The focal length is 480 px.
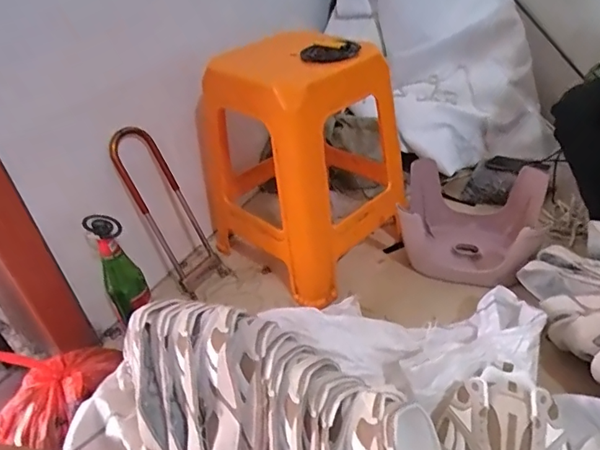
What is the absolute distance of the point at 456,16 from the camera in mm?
1346

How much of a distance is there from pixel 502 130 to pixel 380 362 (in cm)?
88.0

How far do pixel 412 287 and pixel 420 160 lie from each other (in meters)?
0.303

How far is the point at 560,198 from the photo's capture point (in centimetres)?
116.3

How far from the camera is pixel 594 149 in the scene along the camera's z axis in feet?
2.866

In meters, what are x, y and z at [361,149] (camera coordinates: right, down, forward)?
(0.169, -0.205, 1.305)

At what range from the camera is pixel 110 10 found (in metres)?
0.358

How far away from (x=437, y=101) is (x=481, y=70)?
0.180 m

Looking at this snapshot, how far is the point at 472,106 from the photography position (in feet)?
4.405

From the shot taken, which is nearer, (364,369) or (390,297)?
(364,369)

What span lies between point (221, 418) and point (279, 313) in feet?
0.701

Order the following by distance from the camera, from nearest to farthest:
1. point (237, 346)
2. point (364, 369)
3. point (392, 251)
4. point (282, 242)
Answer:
point (237, 346)
point (364, 369)
point (282, 242)
point (392, 251)

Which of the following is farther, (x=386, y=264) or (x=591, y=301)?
(x=386, y=264)

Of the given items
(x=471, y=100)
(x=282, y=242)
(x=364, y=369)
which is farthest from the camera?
(x=471, y=100)

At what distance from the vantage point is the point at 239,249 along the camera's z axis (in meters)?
1.108

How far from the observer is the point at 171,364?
680mm

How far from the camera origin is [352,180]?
1.241 m

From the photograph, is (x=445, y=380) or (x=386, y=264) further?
(x=386, y=264)

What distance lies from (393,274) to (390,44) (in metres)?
0.728

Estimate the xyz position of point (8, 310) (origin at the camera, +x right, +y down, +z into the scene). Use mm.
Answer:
(-551, 162, 951)

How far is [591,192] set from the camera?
911mm

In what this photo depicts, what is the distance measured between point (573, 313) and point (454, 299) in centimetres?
23.9

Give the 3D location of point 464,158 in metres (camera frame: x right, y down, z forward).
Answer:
(0.465, -0.188, 1.334)
